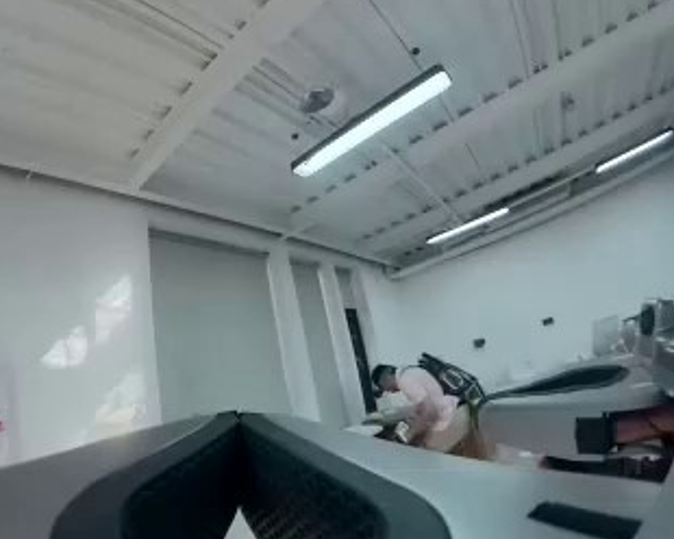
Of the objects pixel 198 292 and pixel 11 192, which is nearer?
pixel 11 192

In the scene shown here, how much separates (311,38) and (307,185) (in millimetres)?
1666

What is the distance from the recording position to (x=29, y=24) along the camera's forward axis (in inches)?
33.82

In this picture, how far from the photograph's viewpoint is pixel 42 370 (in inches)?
52.80

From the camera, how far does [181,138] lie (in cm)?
179.2

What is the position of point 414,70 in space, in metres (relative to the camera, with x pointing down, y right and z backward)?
(-1.357, 0.596, -2.130)

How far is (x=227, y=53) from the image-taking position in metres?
1.489

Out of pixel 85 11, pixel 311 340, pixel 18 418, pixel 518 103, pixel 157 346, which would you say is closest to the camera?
pixel 85 11

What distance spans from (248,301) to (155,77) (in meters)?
2.308

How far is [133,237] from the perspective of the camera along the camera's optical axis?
2.163 metres

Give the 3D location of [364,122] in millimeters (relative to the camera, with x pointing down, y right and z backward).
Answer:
(-911, 199, -1994)

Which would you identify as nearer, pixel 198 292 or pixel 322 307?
pixel 198 292

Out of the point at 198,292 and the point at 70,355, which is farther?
the point at 198,292

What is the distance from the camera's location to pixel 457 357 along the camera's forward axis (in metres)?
5.681

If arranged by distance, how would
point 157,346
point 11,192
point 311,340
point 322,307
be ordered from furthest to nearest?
1. point 322,307
2. point 311,340
3. point 157,346
4. point 11,192

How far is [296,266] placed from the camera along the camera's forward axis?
13.998 feet

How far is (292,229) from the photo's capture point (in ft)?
12.106

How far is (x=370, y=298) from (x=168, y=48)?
174.95 inches

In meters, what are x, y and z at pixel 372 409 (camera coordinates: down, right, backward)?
(1.980, 0.568, -4.606)

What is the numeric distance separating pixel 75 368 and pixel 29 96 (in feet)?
5.611

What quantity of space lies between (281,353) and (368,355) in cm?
190.1

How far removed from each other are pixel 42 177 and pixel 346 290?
426.4cm

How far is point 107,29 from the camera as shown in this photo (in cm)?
110.6
